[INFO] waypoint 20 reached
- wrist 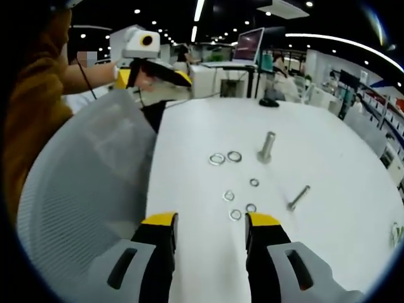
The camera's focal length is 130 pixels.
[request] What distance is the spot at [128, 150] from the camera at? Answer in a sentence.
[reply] From where the picture was taken, the spot at [128, 150] is about 0.256 m away.
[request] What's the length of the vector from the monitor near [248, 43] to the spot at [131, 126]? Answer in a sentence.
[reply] Measured point to point, the monitor near [248, 43] and the spot at [131, 126] are 0.826 m apart.
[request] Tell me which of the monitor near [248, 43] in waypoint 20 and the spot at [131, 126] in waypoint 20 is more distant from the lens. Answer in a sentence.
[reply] Of the pair the monitor near [248, 43] in waypoint 20 and the spot at [131, 126] in waypoint 20, the one farther out is the monitor near [248, 43] in waypoint 20.
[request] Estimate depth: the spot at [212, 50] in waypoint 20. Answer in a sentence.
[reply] The z-distance from the camera to the spot at [212, 50] in waypoint 20 is 3.714 m.
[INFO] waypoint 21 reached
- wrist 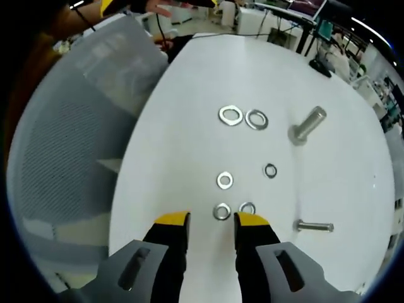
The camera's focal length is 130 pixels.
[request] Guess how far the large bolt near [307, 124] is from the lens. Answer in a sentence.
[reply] The camera is separated from the large bolt near [307, 124] by 0.131 m.
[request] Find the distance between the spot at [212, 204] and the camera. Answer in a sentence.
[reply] The z-distance from the camera to the spot at [212, 204] is 0.137 m.
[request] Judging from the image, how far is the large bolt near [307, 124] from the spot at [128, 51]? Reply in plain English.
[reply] Straight-line distance, the large bolt near [307, 124] to the spot at [128, 51]: 0.317 m.
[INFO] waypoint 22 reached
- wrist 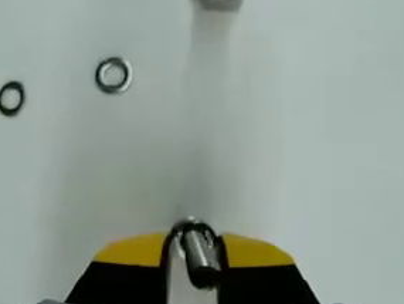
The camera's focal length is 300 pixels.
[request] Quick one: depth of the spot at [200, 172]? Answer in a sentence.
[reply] The spot at [200, 172] sits 0.141 m from the camera.
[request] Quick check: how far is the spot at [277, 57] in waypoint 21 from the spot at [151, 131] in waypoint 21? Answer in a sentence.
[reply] The spot at [277, 57] in waypoint 21 and the spot at [151, 131] in waypoint 21 are 0.386 m apart.
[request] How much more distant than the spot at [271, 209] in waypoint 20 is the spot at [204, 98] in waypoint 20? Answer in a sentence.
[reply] Behind the spot at [271, 209] in waypoint 20, at a greater camera distance, sits the spot at [204, 98] in waypoint 20, by 0.404 m.
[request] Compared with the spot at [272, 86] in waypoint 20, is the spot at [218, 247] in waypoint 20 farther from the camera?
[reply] No
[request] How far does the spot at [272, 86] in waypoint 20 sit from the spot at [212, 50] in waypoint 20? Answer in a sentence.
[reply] The vector from the spot at [212, 50] in waypoint 20 to the spot at [272, 86] in waypoint 20 has a length of 3.276 m.
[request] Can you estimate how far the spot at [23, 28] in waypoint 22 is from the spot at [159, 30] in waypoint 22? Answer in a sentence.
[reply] Measured in 3D, the distance from the spot at [159, 30] in waypoint 22 to the spot at [23, 28] in waypoint 22 is 0.079 m.
